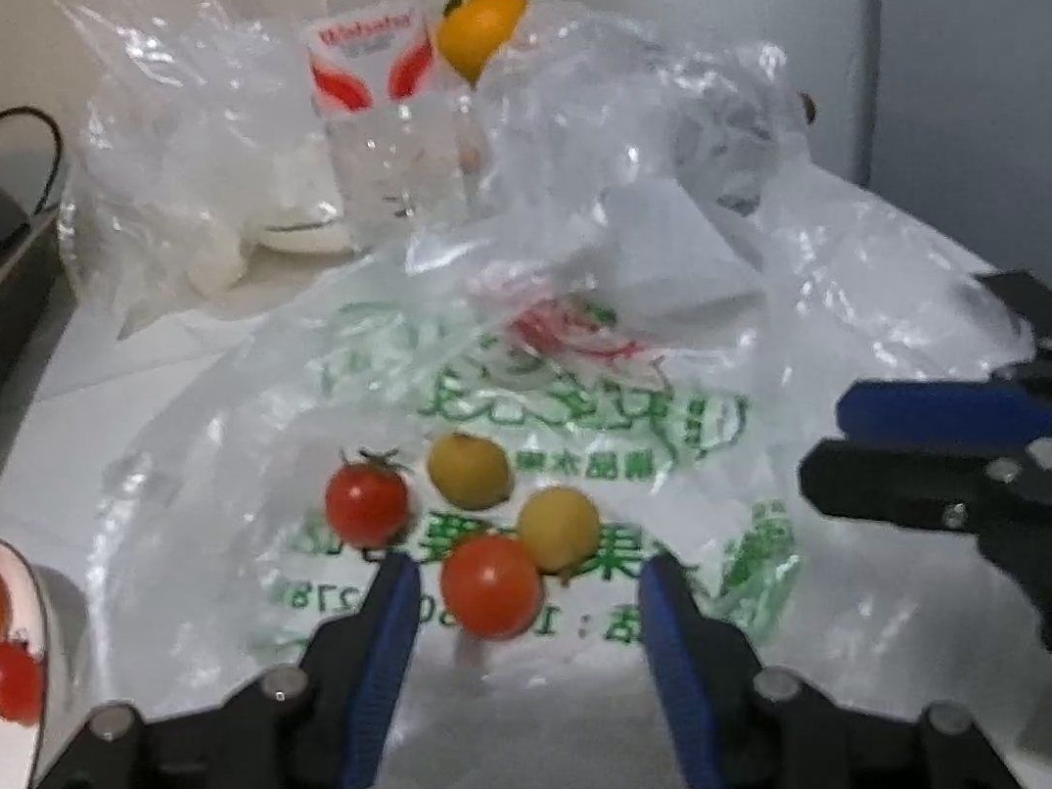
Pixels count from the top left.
So how far away from us is the plastic bag at pixel <200, 154> in this picture? Roughly is fine. Reply in plain English.

I'd say 9 inches.

Estimate the red cherry tomato at pixel <363, 498>'s real width, not how big it looks in the image. Roughly is fine. Reply in plain English.

Something like 1 inch.

Checking: how far is the plastic bag at pixel <200, 154> from the red cherry tomato at pixel <363, 498>? Roughly is fine. Reply in plain English.

Looks like 8 inches.

